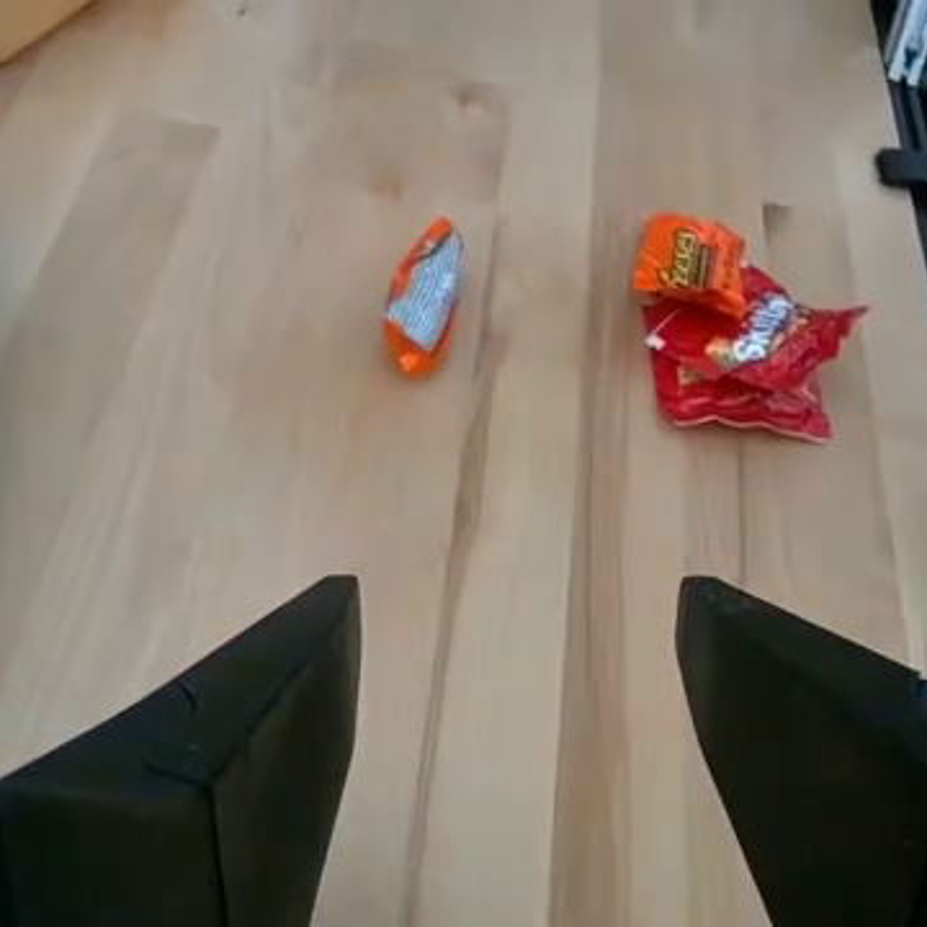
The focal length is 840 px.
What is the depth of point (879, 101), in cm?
51.9
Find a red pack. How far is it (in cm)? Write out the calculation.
Pixel: (763, 348)
Opposite edges: (683, 304), (827, 359)
Apparent span = √((827 - 683)² + (359 - 304)²) = 154 px
True span ≈ 6.7 cm
Distance from the camera = focal length · true span / apparent span = 840 · 6.7 / 154 = 36.5 cm
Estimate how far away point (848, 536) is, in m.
0.356
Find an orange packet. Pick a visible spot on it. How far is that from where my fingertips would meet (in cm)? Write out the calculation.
Where the fingertips would meet: pixel (535, 617), depth ≈ 11.0 cm
Orange packet: pixel (688, 266), depth ≈ 39.0 cm
Forward = object depth - fingertip depth = 39.0 - 11.0 = 28.0 cm
Right of the fingertips ≈ 9.8 cm
Down from the fingertips ≈ -11.5 cm
Distance = √(forward² + right² + down²) = √(28.0² + 9.8² + (-11.5)²) = 31.8 cm
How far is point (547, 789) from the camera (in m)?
0.286
